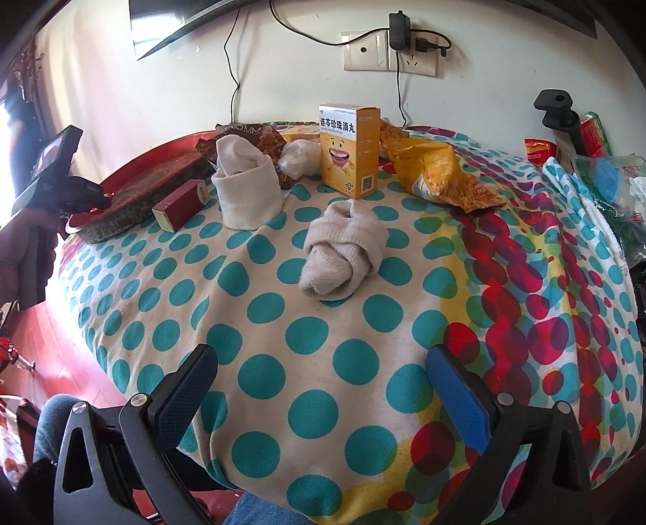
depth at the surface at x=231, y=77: 421 mm.
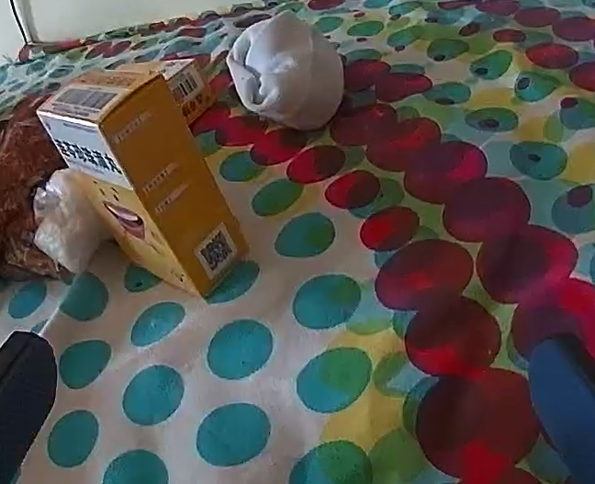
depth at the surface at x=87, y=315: 232 mm.
